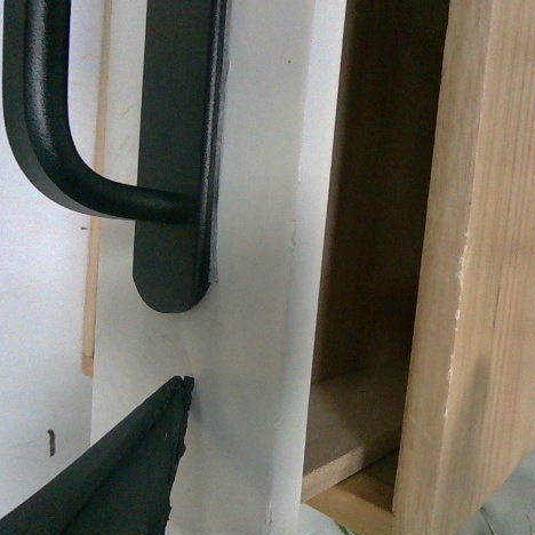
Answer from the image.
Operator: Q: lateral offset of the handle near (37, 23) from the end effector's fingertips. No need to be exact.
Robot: Left: 5cm
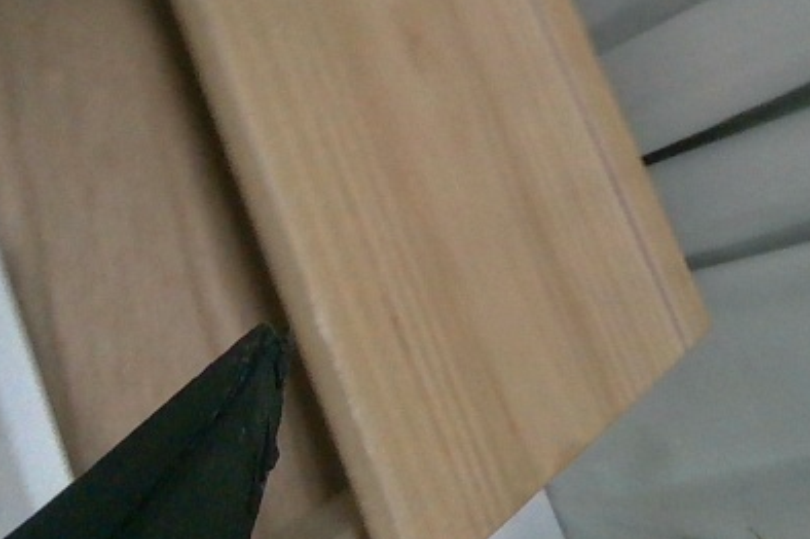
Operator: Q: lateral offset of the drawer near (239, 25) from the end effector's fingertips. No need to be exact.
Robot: Left: 10cm
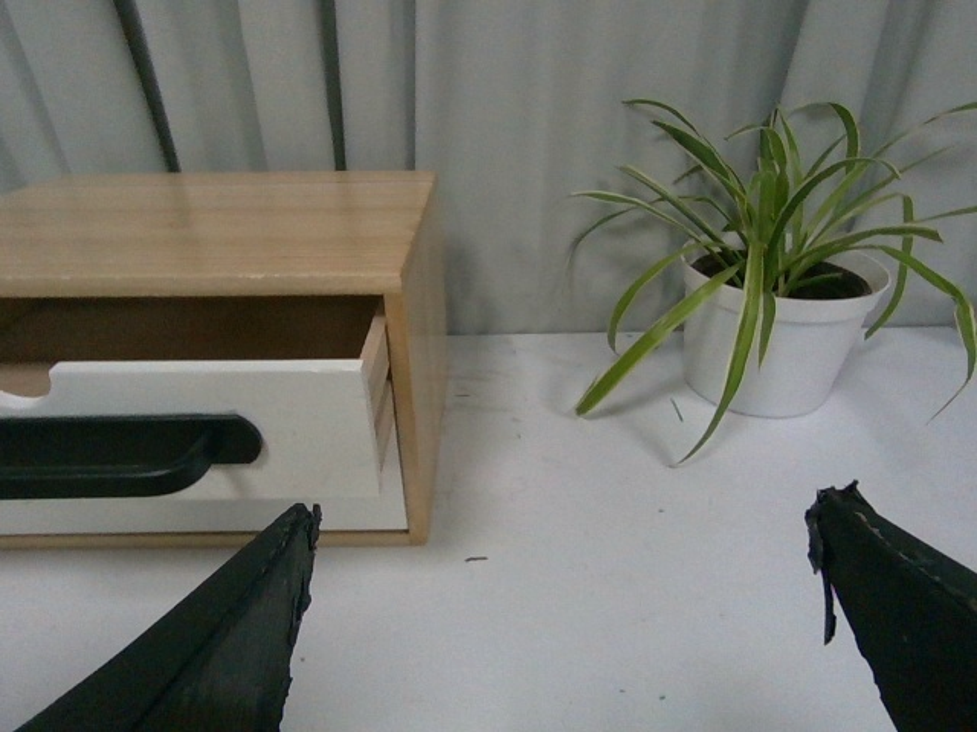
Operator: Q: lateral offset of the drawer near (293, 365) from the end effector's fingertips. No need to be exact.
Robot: Left: 10cm
